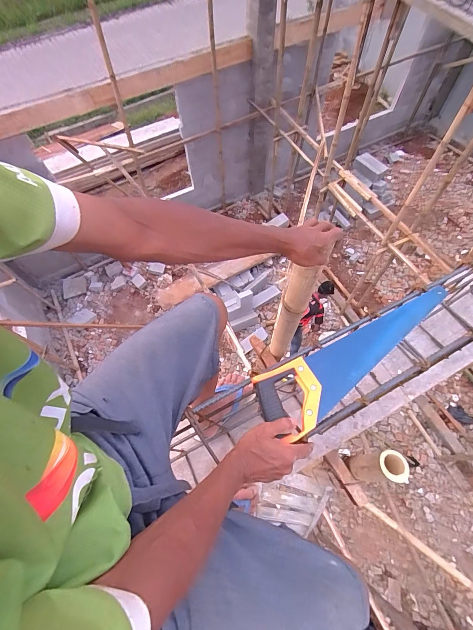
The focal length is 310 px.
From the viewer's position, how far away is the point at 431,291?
2.099 feet

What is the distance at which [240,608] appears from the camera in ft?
1.253

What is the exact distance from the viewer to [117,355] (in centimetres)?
53.5

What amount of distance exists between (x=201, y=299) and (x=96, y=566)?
459mm

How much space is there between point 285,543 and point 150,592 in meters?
0.277

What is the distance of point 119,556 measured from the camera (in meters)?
0.284

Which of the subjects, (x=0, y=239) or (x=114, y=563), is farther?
(x=114, y=563)

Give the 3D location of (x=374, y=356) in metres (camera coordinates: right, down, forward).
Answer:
(0.253, 0.076, 0.571)

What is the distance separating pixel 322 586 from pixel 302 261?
19.03 inches

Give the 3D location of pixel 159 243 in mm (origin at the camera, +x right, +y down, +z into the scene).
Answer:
(-89, -83, 360)

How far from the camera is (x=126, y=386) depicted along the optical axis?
0.504 metres

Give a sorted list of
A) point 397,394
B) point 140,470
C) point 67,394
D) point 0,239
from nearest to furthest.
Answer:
point 0,239 < point 67,394 < point 140,470 < point 397,394

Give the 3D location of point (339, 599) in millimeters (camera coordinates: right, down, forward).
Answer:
(144, 400, 437)

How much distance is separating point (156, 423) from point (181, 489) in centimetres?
10.1

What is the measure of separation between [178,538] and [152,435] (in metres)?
0.178

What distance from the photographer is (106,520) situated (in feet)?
0.969

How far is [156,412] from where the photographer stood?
49.3 cm

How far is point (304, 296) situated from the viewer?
71.9 cm

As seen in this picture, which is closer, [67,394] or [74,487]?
[74,487]

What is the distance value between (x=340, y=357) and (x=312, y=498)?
5.846ft

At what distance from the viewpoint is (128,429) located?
460mm

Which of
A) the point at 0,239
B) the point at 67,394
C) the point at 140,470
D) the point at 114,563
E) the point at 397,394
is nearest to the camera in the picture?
the point at 0,239

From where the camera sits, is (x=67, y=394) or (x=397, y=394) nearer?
(x=67, y=394)
